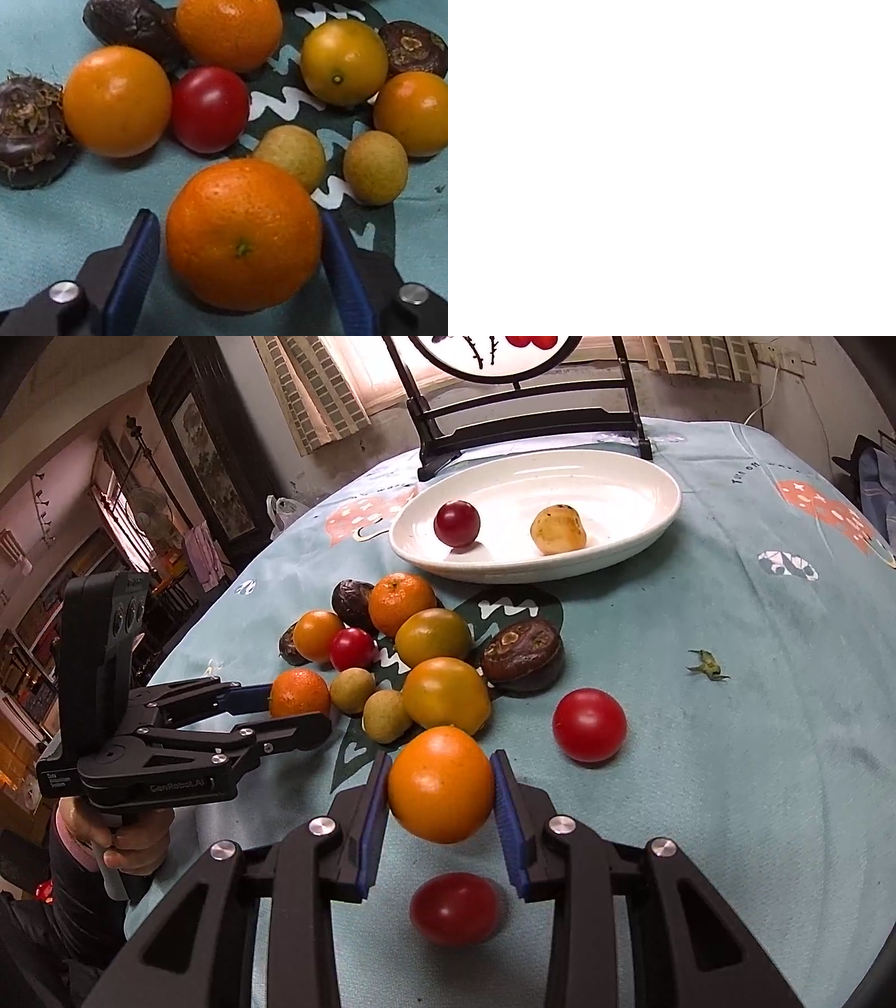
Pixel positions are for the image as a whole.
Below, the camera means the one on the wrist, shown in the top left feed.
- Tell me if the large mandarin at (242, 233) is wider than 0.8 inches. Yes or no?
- Yes.
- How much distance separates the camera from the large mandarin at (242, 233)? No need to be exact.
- 4 inches.
